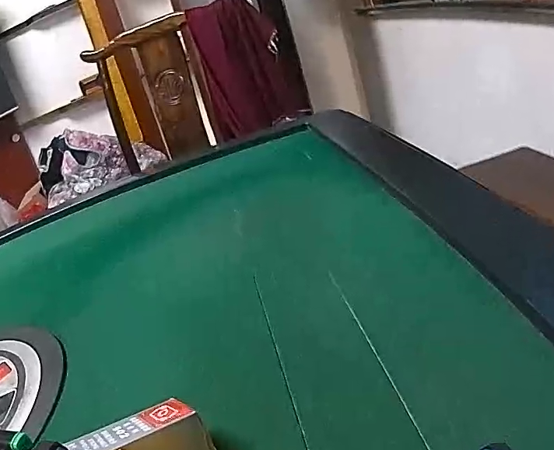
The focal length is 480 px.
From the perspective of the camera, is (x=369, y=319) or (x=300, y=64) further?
(x=300, y=64)

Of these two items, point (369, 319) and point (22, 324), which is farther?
point (22, 324)

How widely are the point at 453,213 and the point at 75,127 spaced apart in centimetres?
215.2

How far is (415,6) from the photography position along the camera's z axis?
1488mm

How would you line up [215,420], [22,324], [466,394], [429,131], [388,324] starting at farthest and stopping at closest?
[429,131] → [22,324] → [388,324] → [215,420] → [466,394]

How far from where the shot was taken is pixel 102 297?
0.377 metres

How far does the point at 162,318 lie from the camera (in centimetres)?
32.3

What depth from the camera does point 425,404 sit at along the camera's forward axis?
0.198 meters

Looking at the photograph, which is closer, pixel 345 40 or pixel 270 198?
pixel 270 198

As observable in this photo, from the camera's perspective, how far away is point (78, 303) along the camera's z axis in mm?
380

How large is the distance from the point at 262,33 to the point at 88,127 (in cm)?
131.1

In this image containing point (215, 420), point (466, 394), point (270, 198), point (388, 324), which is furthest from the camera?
point (270, 198)

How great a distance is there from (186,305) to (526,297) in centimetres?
22.3

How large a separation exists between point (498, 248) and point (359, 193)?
0.164m

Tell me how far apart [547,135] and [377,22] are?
0.977 meters

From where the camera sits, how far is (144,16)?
196.9cm

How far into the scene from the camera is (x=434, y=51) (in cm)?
149.6

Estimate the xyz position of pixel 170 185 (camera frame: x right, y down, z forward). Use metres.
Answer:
(-0.133, -0.052, 0.593)

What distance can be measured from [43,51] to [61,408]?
215.6cm

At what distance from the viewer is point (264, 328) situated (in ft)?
0.929

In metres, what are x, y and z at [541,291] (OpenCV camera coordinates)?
(0.145, 0.031, 0.232)

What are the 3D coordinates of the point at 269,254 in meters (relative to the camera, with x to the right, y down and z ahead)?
(-0.006, 0.022, 0.364)

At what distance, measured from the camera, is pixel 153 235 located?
0.462 meters
